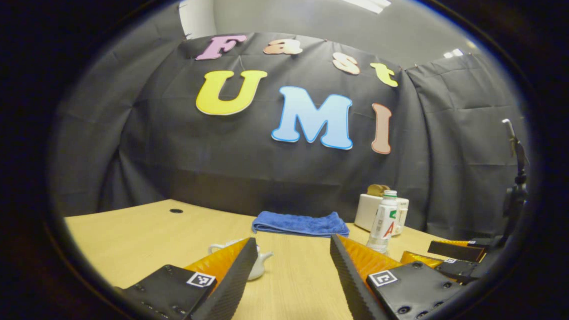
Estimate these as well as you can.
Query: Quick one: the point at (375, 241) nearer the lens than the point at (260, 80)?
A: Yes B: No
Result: A: Yes
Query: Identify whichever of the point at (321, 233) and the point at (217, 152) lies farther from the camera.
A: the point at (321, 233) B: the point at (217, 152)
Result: B: the point at (217, 152)
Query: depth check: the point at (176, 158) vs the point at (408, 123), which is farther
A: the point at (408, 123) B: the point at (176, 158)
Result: A: the point at (408, 123)
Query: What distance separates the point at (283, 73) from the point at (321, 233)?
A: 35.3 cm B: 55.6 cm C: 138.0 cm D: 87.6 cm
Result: D: 87.6 cm
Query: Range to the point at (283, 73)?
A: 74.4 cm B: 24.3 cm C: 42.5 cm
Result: A: 74.4 cm
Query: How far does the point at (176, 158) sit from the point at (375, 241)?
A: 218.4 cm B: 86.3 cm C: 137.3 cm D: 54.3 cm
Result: B: 86.3 cm
